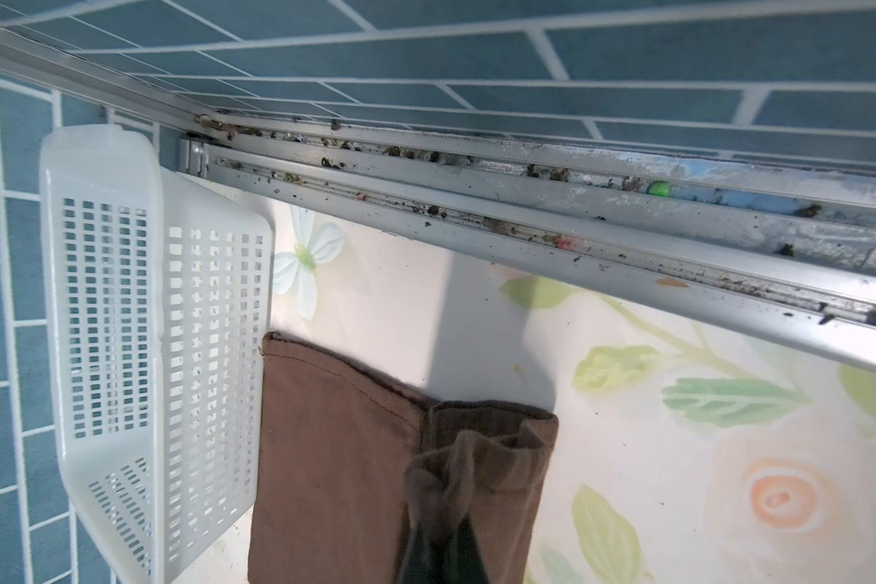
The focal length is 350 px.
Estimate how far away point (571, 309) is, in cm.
18.9
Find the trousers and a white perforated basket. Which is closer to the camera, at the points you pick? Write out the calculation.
Trousers: pixel (336, 455), depth ≈ 29.4 cm
White perforated basket: pixel (111, 331), depth ≈ 39.8 cm
Depths: 29.4 < 39.8
Closer to the camera: trousers
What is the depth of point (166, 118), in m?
0.40
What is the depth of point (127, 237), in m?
0.39
